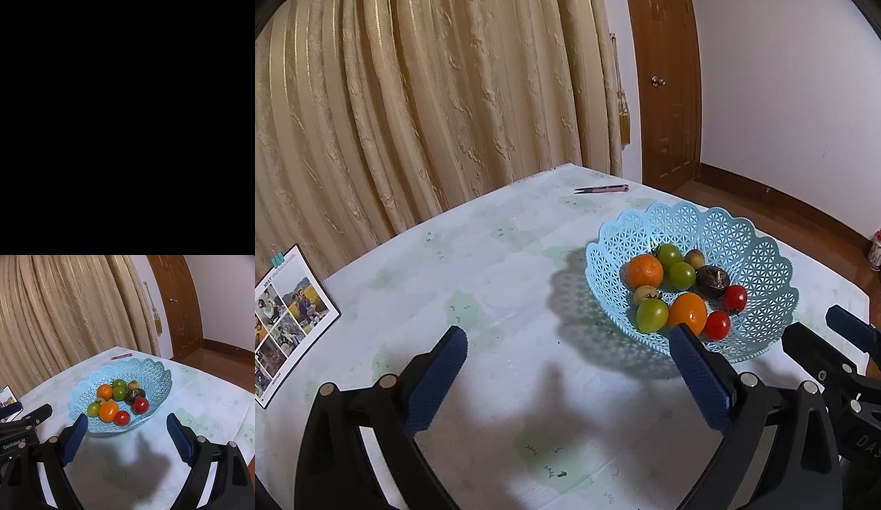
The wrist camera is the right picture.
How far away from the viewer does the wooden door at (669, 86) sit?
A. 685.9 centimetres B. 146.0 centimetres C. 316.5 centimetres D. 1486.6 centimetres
B.
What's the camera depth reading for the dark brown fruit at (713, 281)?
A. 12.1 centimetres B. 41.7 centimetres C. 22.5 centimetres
C.
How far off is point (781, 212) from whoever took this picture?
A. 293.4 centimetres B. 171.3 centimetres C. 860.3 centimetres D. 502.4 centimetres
B.
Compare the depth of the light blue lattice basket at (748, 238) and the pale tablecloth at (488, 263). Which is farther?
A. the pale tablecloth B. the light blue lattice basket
A.
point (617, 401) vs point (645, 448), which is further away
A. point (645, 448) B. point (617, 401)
B.
